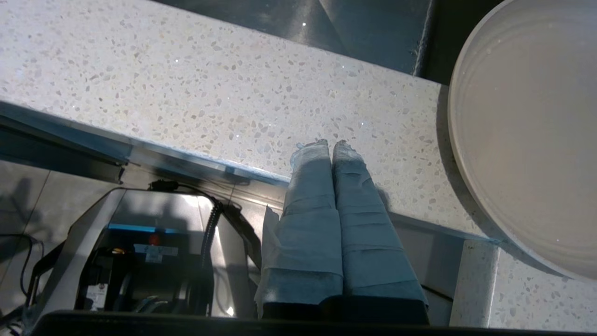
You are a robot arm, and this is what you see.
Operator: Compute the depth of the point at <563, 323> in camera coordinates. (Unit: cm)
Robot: That's 18.8 centimeters.
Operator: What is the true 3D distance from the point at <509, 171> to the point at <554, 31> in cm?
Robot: They're about 10.8 centimeters apart.
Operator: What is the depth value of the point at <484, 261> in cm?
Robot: It's roughly 20.5 centimeters from the lens.
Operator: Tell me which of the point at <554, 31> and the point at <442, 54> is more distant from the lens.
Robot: My answer is the point at <442, 54>.
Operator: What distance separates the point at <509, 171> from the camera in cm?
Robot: The point at <509, 171> sits about 20.0 centimeters away.
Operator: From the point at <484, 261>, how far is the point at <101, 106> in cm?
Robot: Just about 28.3 centimeters.
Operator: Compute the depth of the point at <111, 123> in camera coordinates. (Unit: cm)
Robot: Maybe 20.1 centimeters.
